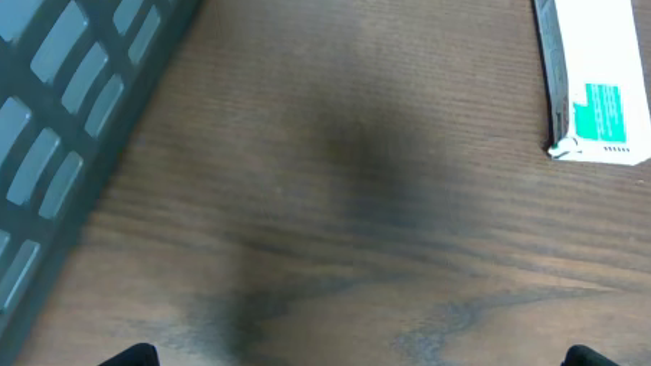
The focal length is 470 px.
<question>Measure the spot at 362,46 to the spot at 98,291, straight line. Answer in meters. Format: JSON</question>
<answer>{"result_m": 0.182}</answer>
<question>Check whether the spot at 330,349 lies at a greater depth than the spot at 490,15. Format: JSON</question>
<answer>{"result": false}</answer>
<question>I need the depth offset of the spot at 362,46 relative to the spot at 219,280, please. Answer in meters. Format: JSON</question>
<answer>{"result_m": 0.044}</answer>
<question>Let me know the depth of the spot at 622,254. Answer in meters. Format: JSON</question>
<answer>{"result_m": 0.232}</answer>
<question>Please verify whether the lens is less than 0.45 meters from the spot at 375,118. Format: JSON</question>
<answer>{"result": true}</answer>
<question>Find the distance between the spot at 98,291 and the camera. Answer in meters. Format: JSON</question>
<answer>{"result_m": 0.215}</answer>
